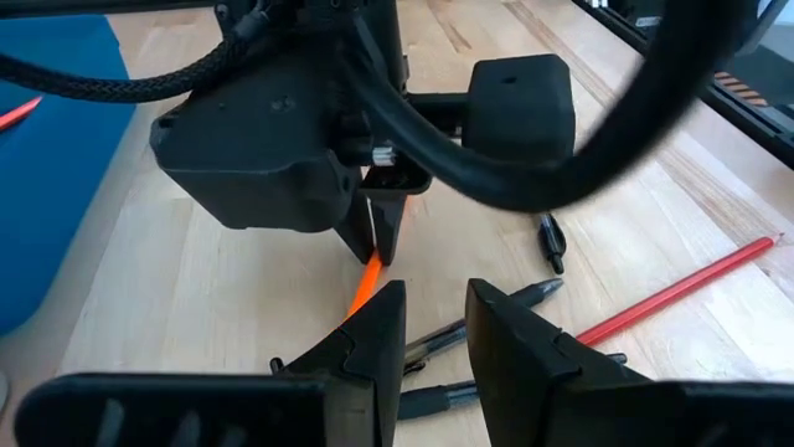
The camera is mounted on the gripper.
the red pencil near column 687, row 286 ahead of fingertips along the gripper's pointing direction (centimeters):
10
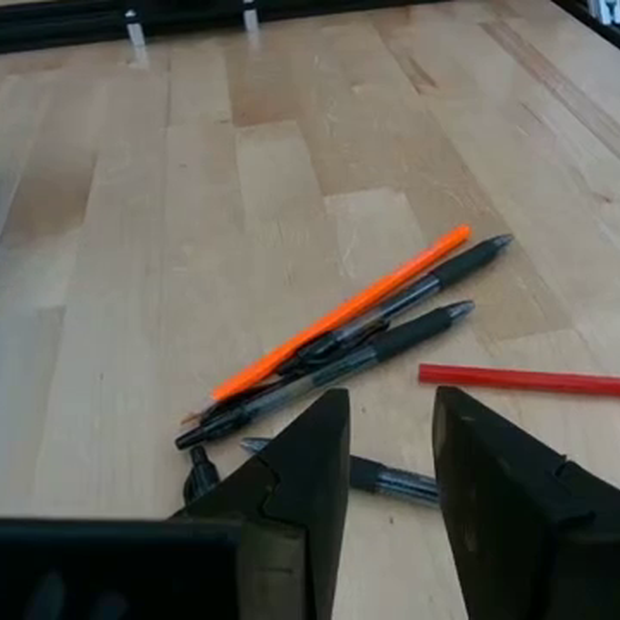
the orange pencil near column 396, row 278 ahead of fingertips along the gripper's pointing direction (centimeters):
16
